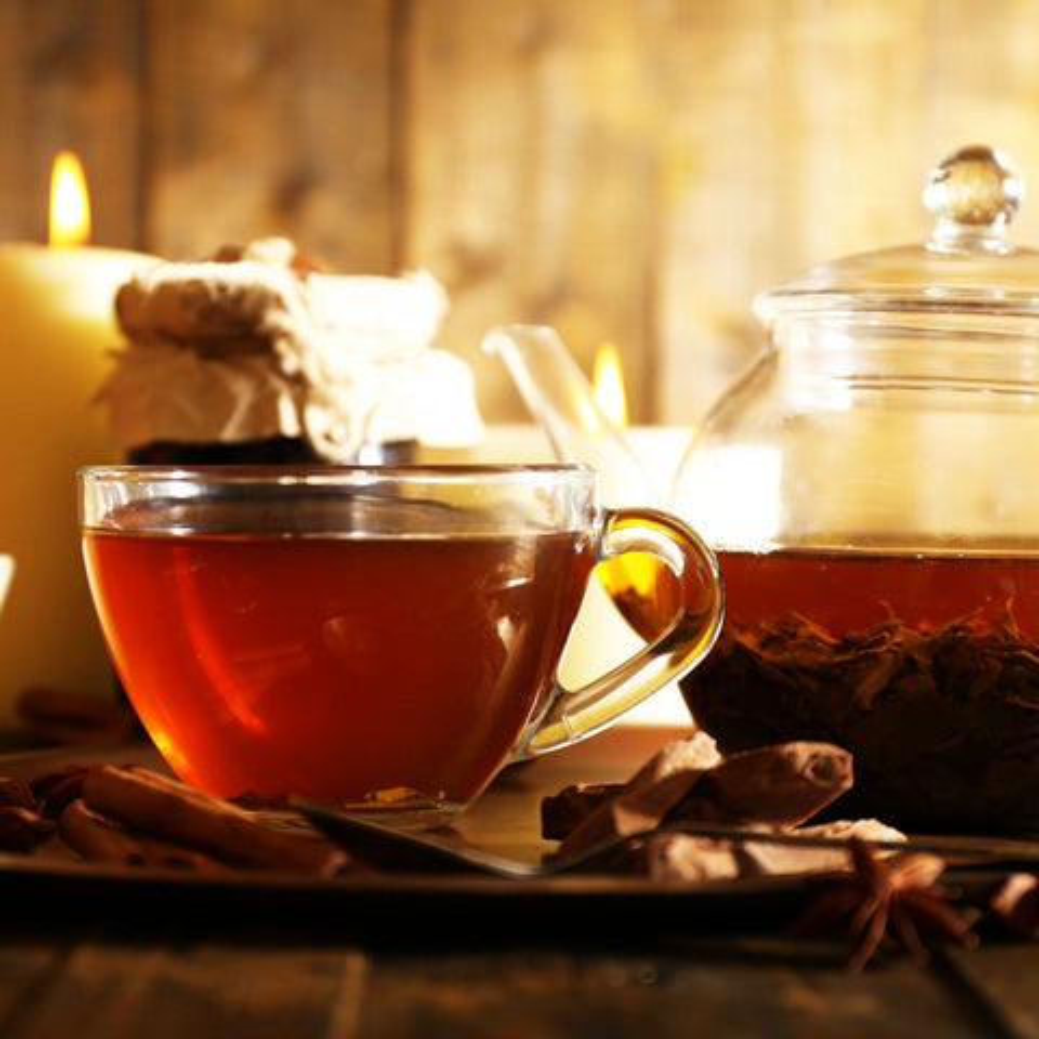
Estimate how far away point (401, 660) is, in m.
0.519
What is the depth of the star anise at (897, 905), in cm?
44.9
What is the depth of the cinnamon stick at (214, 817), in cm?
49.2
